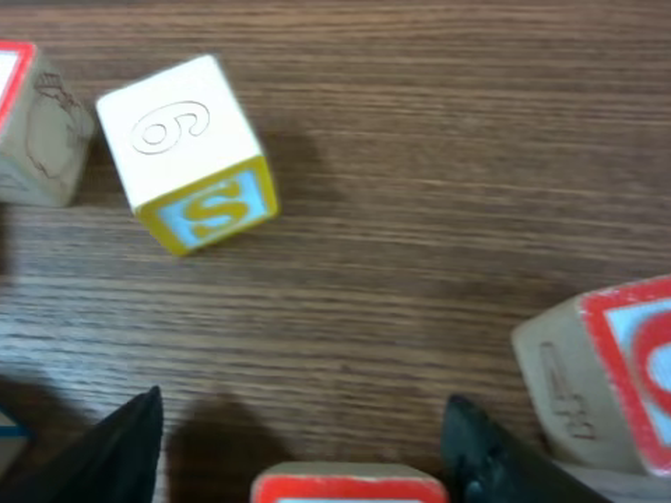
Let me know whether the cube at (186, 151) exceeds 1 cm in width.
yep

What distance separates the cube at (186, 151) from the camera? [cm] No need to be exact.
10 cm

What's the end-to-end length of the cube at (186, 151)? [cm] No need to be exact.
4 cm

